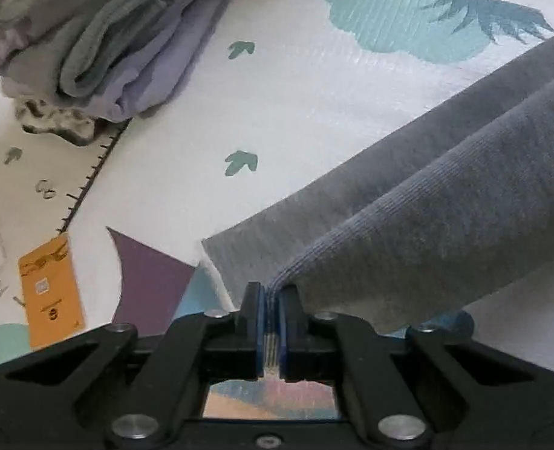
**how far apart the patterned play mat at (327, 55) and pixel (40, 320)
a. 202 millimetres
b. 303 millimetres**
b

**Can you tell how far pixel (109, 212) is from the camera?
a. 325 millimetres
b. 156 millimetres**
a

**What's farther from the viewpoint: pixel (178, 354) or pixel (261, 156)?
a. pixel (178, 354)
b. pixel (261, 156)**
b

**Tell me how far into the scene the patterned play mat at (327, 55) sits, measured from the camera.
a. 331 millimetres
b. 508 millimetres**
a

**How far does pixel (178, 354) sit from pixel (109, 212)?
a. 399 millimetres
b. 267 millimetres**
b

